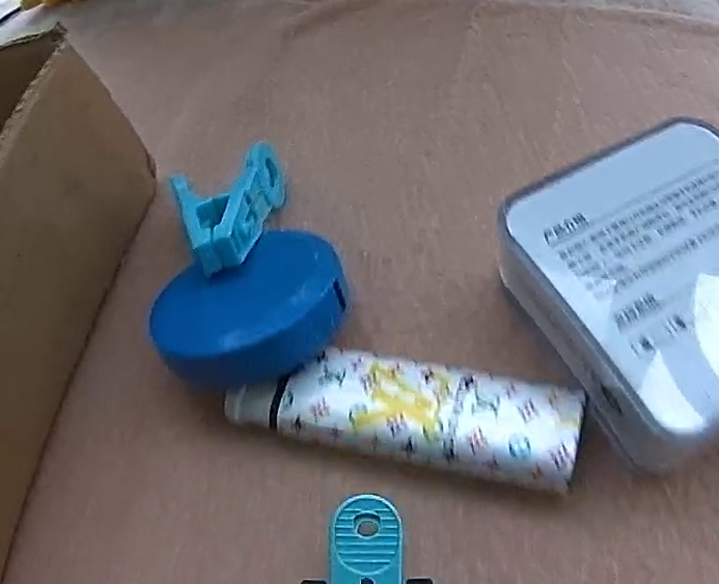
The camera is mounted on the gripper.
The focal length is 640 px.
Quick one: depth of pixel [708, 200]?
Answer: It's 13.4 cm away.
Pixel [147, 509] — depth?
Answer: It's 14.7 cm away.
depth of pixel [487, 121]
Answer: It's about 19.4 cm away.
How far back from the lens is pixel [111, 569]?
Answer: It's 14.1 cm away.
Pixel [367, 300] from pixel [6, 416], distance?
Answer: About 9.8 cm.
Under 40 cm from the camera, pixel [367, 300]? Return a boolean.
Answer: true
